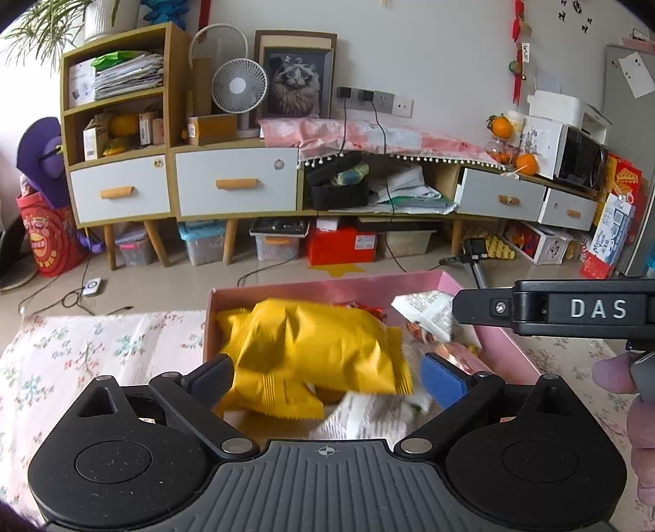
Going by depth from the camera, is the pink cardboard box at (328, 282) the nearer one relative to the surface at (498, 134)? yes
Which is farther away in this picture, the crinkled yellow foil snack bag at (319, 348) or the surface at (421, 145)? surface at (421, 145)
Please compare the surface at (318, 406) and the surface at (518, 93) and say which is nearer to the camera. surface at (318, 406)
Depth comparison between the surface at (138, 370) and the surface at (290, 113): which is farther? surface at (290, 113)
